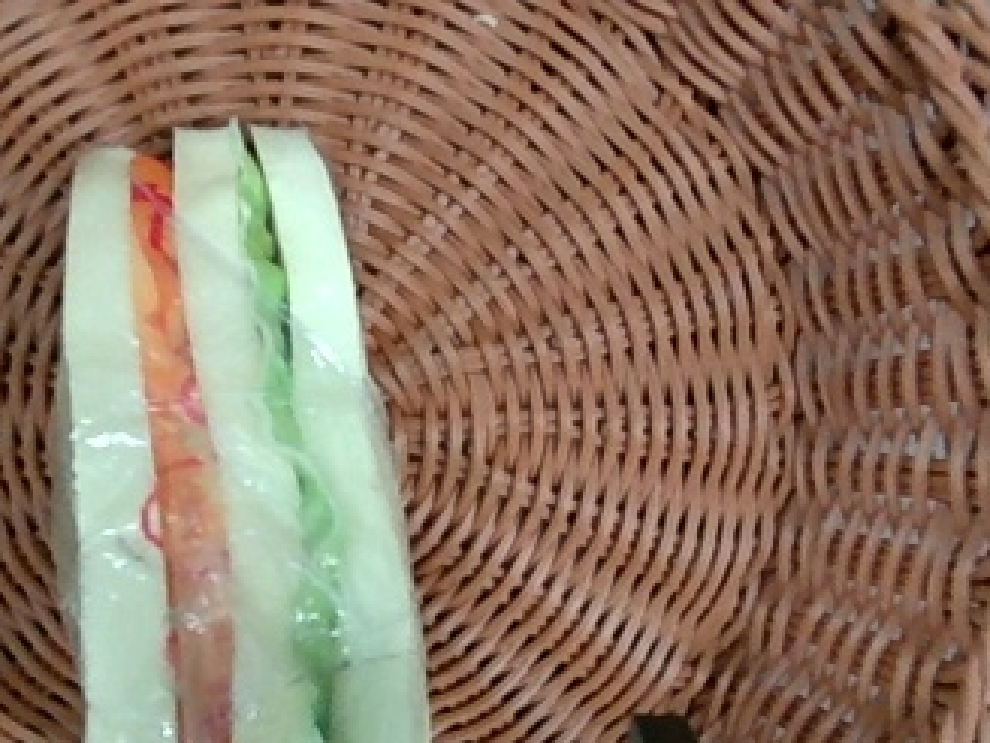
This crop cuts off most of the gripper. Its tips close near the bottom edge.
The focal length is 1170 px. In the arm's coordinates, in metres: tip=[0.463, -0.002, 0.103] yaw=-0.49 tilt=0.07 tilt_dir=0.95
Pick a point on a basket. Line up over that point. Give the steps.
Basket: pixel (650, 73)
Spot straight below the gripper: (292, 735)
Offset right in the picture ≈ 0.071 m
Offset up in the picture ≈ 0.103 m
Picture right, in the arm's axes = (cos(yaw), sin(yaw)) = (cos(-0.49), sin(-0.49)) = (0.882, -0.471)
Picture up, in the arm's axes = (-sin(yaw), cos(yaw)) = (0.471, 0.882)
Move = offset right * picture right + offset up * picture up = 0.071 * (0.882, -0.471) + 0.103 * (0.471, 0.882) = (0.111, 0.057) m
New position = tip + move = (0.463, -0.002) + (0.111, 0.057) = (0.574, 0.055) m
Length of the move = sqrt(0.111^2 + 0.057^2) = 0.125 m
Lined up before moving (within 0.02 m)? 0.125 >= 0.02, so no
